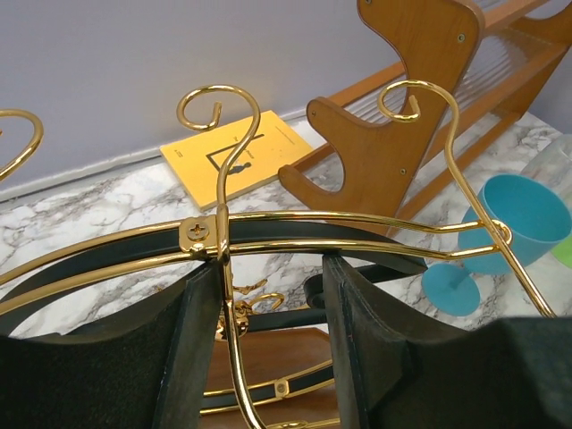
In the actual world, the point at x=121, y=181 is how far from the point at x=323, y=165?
31.9 centimeters
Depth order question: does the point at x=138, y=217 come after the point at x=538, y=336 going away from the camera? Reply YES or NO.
YES
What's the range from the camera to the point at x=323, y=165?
58.2 centimeters
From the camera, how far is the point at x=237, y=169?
54.4 centimeters
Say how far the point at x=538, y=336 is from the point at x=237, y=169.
52.9 centimeters
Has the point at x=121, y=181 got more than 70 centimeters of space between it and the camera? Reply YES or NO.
NO
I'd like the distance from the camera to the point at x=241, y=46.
54.4 centimeters
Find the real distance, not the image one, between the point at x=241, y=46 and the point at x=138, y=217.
30.6 centimeters
